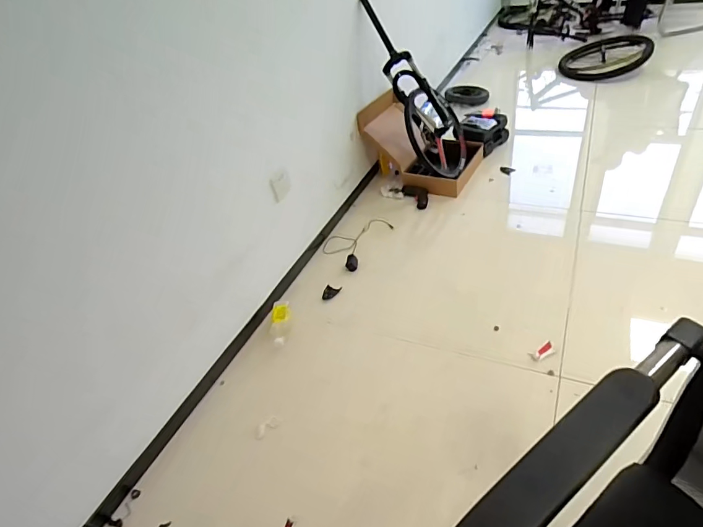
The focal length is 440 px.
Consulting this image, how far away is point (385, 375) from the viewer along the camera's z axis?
119.8 centimetres

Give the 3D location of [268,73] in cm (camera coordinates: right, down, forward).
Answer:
(-24.8, -58.0, 135.9)

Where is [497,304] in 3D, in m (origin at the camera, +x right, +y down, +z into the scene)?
(0.443, 0.124, 1.284)

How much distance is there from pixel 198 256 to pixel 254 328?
14.37 inches

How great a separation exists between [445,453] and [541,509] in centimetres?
73.9

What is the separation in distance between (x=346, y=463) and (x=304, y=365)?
0.311m

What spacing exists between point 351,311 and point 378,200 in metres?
0.638

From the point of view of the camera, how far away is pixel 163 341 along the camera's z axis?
3.449 feet

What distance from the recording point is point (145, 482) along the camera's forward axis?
1.103 metres

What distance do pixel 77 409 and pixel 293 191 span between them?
3.093 feet

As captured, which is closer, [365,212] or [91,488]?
[91,488]

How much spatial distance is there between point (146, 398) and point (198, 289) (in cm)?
27.7

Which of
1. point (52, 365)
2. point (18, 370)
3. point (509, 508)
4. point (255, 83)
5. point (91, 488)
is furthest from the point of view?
point (255, 83)

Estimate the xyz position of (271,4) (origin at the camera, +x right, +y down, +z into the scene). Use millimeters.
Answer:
(-236, -783, 1343)

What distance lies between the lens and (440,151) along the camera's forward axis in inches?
74.22

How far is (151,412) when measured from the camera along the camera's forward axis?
1.104 meters

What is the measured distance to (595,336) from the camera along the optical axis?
122.0 centimetres

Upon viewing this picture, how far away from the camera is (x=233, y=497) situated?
39.69 inches

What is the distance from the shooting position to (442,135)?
1.890 meters

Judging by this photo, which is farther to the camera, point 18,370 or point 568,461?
point 18,370

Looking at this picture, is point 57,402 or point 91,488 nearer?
point 57,402

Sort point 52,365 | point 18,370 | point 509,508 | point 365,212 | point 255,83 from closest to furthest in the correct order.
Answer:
1. point 509,508
2. point 18,370
3. point 52,365
4. point 255,83
5. point 365,212

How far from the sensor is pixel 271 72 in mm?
1369
